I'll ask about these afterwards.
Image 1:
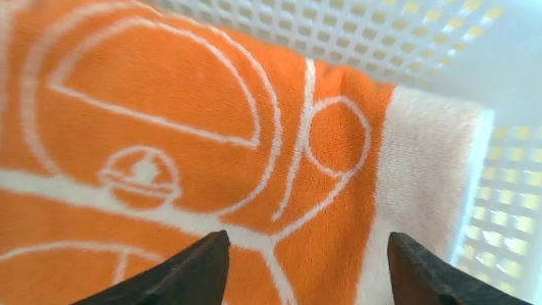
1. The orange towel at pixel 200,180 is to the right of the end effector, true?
no
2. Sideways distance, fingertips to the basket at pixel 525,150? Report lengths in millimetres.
right by 97
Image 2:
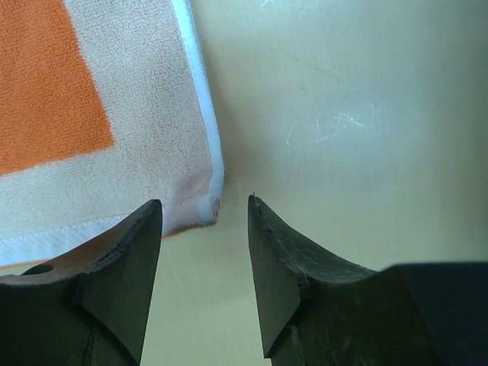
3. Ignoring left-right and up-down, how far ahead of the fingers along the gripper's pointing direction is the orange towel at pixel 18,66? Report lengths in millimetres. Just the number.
54
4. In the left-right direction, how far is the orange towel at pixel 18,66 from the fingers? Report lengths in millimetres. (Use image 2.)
left by 87
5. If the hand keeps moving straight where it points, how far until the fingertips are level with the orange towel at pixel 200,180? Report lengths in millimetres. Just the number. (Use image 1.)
57
